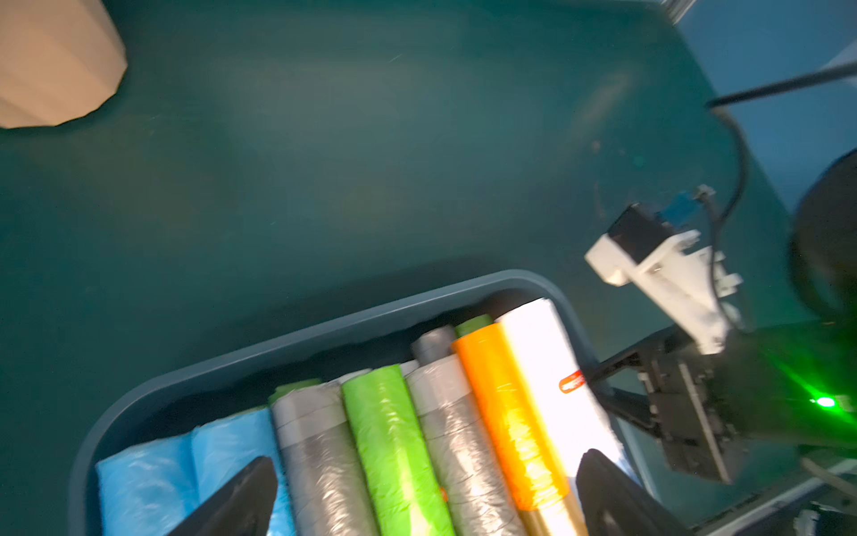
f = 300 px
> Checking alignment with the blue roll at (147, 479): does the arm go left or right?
left
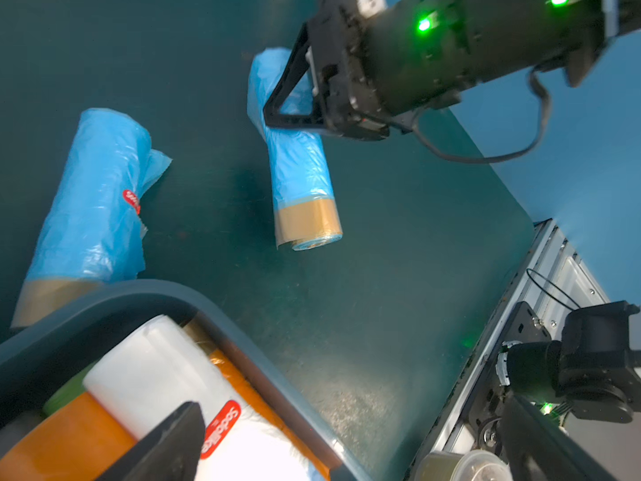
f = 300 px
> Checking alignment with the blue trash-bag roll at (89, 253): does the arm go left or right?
left
